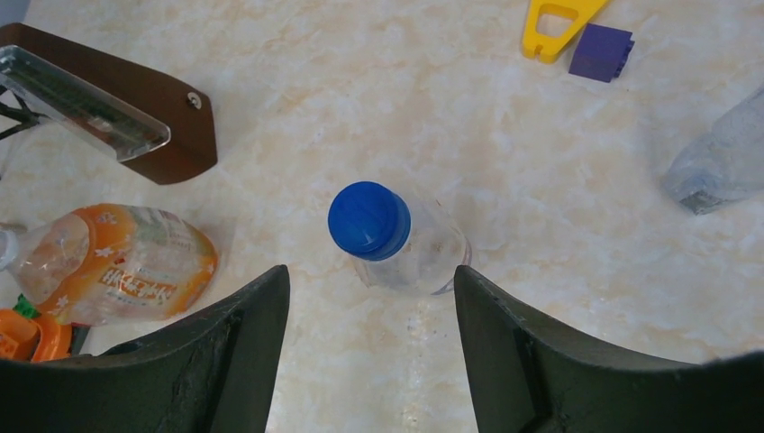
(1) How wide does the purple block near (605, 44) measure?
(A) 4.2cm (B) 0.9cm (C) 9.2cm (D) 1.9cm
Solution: (A)
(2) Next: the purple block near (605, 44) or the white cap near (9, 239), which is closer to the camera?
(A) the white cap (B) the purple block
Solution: (A)
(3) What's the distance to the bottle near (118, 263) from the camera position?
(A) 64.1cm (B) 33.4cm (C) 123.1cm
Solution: (B)
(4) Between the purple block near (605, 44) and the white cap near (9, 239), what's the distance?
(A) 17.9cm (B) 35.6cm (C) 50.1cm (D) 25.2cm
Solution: (C)
